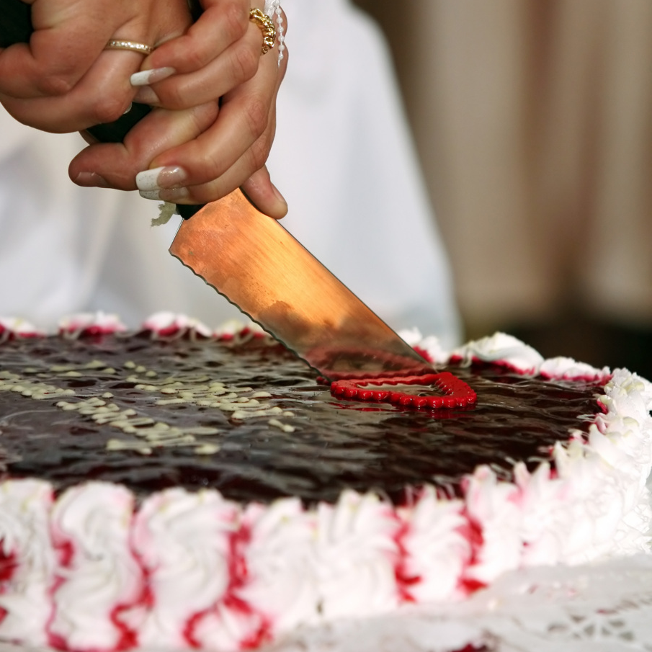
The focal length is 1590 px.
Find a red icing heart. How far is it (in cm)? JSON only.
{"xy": [405, 395], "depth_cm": 60.9}
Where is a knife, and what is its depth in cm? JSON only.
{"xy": [246, 250], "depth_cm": 65.2}
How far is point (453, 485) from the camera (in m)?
0.53
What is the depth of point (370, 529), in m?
0.51
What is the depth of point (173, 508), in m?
0.50
